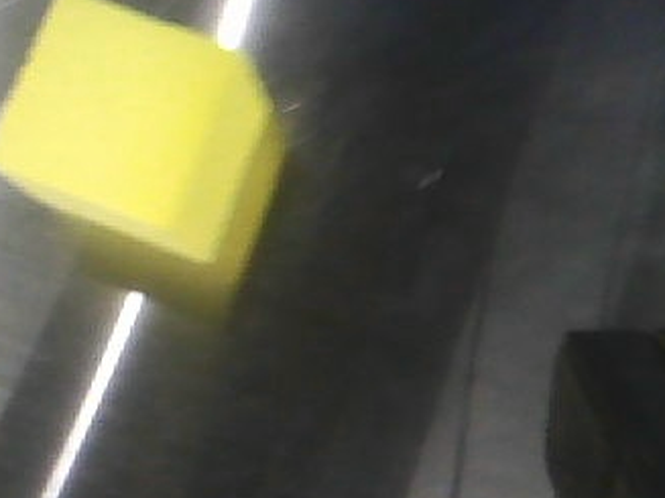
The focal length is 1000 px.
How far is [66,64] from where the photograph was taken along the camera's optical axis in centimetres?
29.0

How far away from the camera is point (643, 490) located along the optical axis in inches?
3.60

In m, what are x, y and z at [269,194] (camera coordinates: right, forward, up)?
(-0.021, 0.345, 0.019)

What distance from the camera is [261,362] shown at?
0.336 m

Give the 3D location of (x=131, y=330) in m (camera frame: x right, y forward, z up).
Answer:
(-0.067, 0.340, -0.027)

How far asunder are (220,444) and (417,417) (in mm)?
63

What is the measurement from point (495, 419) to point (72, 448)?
136 mm

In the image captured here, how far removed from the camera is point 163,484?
0.330m

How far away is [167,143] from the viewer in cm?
28.5

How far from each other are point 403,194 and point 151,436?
0.115 meters

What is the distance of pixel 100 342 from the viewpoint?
340 mm

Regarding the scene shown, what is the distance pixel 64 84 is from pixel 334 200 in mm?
102

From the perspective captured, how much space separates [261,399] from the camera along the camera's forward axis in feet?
1.095

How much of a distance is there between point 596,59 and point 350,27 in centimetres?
8.6

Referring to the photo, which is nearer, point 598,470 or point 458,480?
point 598,470

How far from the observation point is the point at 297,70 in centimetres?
35.4

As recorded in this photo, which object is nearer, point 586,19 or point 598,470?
point 598,470

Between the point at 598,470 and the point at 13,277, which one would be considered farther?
the point at 13,277

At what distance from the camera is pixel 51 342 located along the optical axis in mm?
340

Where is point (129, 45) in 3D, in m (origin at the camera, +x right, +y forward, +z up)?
(-0.060, 0.291, 0.060)

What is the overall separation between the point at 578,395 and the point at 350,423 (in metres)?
0.229
